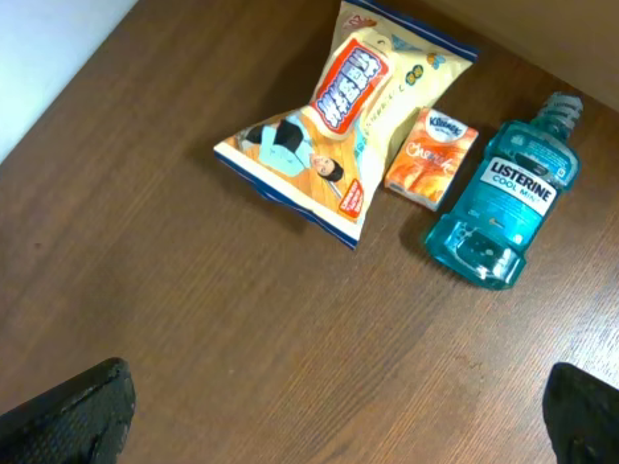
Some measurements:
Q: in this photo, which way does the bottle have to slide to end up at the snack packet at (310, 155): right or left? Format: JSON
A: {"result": "left"}
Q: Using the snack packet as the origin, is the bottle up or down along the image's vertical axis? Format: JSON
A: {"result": "down"}
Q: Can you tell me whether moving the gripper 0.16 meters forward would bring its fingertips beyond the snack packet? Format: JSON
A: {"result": false}
